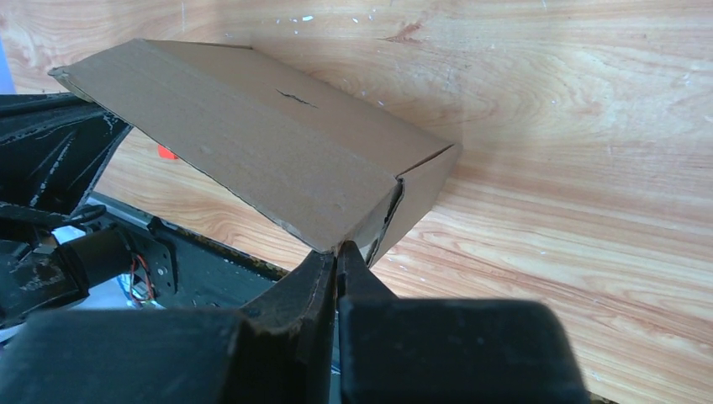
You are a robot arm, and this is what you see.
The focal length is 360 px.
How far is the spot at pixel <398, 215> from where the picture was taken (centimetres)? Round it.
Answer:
17 cm
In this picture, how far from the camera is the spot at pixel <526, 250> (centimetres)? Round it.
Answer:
22 cm
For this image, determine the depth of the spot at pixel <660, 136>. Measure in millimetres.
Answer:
172 mm
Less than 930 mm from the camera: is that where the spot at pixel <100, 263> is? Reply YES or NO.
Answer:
YES
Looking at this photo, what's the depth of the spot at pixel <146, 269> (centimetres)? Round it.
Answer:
46 cm
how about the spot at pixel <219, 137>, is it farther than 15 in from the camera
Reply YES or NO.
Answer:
NO
